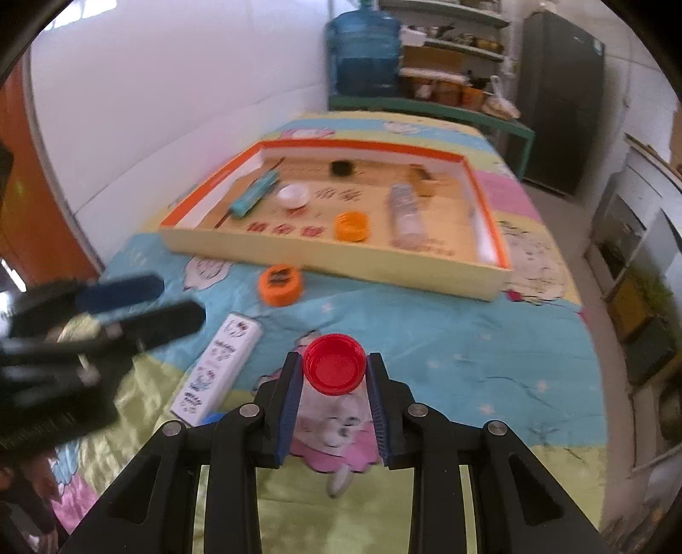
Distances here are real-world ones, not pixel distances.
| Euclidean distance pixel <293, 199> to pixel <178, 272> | 131 millimetres |
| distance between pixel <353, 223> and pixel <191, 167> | 303 millimetres |
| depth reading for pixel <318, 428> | 125 millimetres |
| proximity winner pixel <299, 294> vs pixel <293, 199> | Pixel <299, 294> |
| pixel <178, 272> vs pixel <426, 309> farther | Pixel <178, 272> |
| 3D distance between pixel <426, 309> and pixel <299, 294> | 88 millimetres |
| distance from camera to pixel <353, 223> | 226 millimetres |
